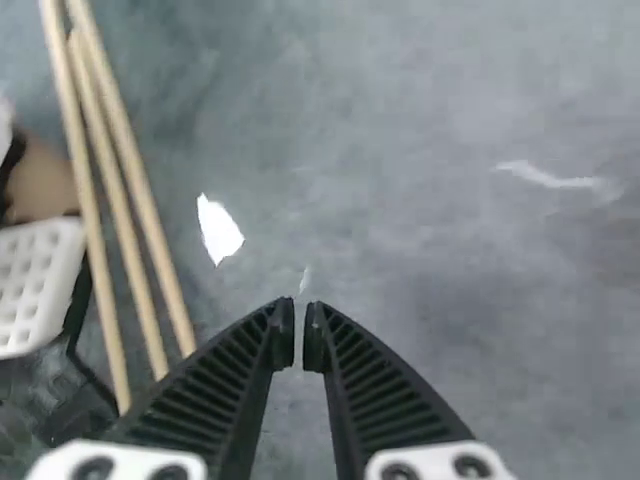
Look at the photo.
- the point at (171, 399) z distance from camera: 9.0 centimeters
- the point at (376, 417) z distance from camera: 8.7 centimeters
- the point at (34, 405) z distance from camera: 20.1 centimeters
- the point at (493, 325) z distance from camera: 19.5 centimeters
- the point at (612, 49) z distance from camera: 19.2 centimeters
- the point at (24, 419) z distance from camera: 20.1 centimeters
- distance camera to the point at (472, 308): 19.5 centimeters
